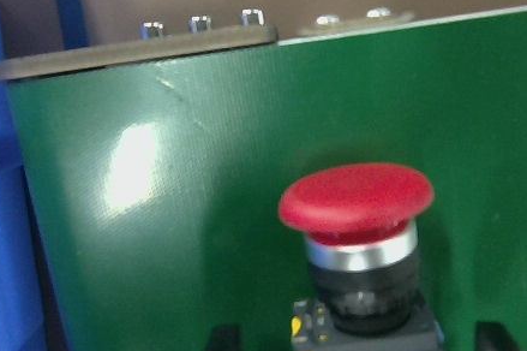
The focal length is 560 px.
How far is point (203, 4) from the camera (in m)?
0.21
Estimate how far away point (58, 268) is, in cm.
16.2
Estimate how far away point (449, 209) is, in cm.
16.1
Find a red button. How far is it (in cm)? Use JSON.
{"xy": [365, 202], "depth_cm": 13.9}
